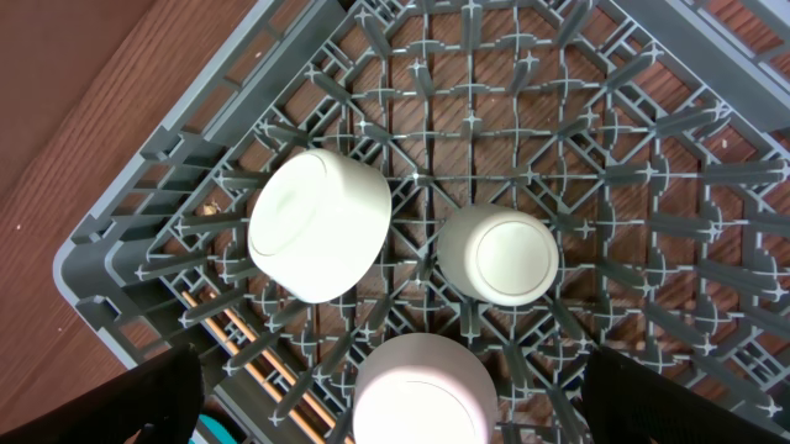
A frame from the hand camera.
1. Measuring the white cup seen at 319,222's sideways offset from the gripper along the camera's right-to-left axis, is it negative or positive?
positive
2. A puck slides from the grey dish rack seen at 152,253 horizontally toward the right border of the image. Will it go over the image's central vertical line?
yes
